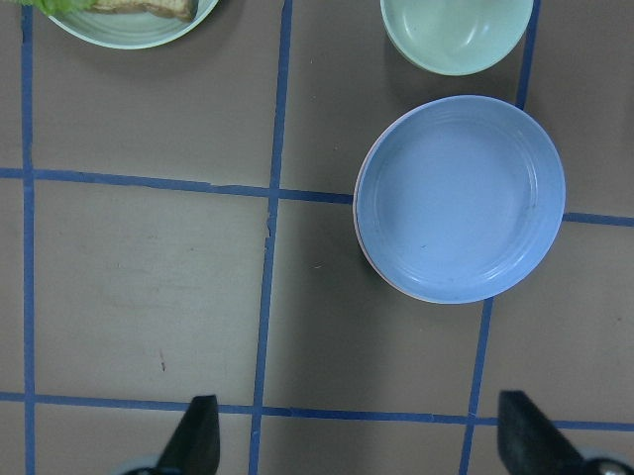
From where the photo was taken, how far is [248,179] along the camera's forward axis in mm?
470

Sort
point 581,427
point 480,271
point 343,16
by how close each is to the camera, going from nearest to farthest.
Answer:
point 343,16, point 480,271, point 581,427

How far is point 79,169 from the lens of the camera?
1.503ft

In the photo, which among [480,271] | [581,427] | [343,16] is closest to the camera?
[343,16]

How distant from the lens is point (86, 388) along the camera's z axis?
0.494 meters

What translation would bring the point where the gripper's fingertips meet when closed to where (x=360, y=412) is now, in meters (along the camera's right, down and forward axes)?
(0.033, 0.137, 0.356)

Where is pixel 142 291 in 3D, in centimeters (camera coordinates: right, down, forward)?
(-18.6, 5.5, 48.1)

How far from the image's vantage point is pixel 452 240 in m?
0.487

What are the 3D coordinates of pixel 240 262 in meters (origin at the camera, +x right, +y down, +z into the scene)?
(-0.083, 0.025, 0.482)

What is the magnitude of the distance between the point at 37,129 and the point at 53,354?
23.4 cm

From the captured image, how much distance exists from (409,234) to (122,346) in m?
0.327

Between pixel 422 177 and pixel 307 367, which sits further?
pixel 307 367

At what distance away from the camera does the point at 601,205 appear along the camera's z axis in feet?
1.629

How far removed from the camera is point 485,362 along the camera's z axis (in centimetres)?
51.7

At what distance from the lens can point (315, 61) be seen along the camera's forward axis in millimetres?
455

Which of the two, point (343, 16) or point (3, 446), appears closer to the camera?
point (343, 16)

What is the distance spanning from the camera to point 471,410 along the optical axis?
0.525m

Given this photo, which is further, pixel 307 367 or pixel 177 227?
pixel 307 367

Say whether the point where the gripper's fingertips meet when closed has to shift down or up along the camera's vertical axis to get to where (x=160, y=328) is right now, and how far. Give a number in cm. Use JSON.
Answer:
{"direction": "down", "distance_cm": 3.7}

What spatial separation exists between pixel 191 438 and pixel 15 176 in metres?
0.446

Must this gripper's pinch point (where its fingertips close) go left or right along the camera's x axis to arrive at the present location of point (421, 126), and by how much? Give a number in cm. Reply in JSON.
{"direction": "right", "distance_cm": 8.8}

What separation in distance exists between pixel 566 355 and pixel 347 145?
0.344 meters

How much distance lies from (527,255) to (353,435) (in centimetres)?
27.5

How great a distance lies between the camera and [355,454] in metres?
0.524

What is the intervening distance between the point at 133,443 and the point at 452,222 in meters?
0.424

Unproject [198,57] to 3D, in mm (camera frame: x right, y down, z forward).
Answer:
(-118, -177, 448)

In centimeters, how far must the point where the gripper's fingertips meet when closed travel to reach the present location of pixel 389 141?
33.1
